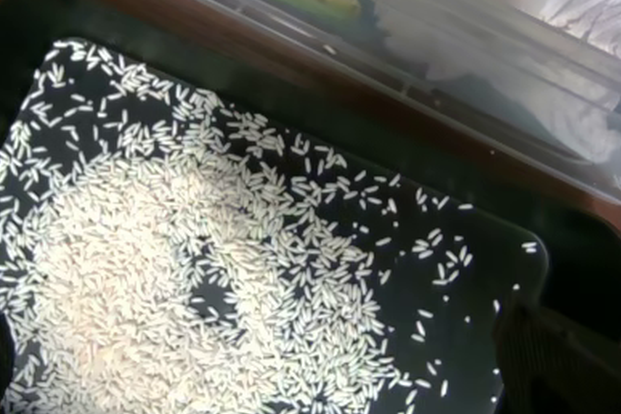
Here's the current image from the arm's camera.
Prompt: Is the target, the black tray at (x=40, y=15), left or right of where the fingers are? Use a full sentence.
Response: Compared with the jaws, the black tray at (x=40, y=15) is off to the left.

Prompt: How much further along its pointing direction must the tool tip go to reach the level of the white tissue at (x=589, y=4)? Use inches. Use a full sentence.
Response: For the fingertips to be even with the white tissue at (x=589, y=4), the arm must advance 5.6 in.

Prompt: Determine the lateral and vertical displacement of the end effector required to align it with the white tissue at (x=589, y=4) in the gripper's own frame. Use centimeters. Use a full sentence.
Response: The alignment correction needed for the white tissue at (x=589, y=4) in the gripper's own frame is 13.8 cm right and 3.2 cm up.

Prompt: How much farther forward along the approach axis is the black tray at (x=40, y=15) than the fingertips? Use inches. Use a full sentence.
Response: The fingertips would draw even with the black tray at (x=40, y=15) after a forward move of 5.9 in.

